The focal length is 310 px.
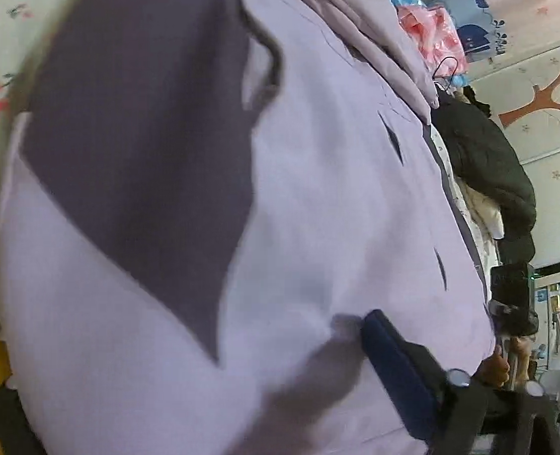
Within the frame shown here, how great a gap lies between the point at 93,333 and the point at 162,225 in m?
0.037

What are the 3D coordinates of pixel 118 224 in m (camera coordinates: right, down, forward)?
(-0.044, -0.001, 0.077)

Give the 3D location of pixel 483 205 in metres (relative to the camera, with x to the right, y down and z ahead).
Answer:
(0.587, -0.062, 0.746)

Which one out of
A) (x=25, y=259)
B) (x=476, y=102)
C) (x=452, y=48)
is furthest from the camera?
(x=476, y=102)

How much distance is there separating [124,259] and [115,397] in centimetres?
3.6

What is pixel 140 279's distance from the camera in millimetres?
76

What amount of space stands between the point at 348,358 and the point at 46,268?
0.370ft

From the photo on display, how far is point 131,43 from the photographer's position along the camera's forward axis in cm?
9.2

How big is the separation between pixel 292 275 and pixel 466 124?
854 millimetres

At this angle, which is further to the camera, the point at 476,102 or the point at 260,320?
the point at 476,102

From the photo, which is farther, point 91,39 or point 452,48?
point 452,48

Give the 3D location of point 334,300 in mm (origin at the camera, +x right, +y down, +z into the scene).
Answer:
(23, 29, 123)

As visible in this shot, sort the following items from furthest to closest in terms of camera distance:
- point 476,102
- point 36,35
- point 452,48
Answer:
point 476,102 > point 452,48 > point 36,35

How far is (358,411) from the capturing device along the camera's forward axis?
0.111 meters

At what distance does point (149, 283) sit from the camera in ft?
0.253

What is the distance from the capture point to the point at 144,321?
0.069m

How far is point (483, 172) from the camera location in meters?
0.675

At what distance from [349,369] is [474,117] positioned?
0.907 metres

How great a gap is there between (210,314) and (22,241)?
57 millimetres

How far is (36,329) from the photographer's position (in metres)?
0.053

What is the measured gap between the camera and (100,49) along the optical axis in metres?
0.083

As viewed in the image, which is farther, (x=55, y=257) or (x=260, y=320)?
(x=260, y=320)

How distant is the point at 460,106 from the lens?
745 millimetres
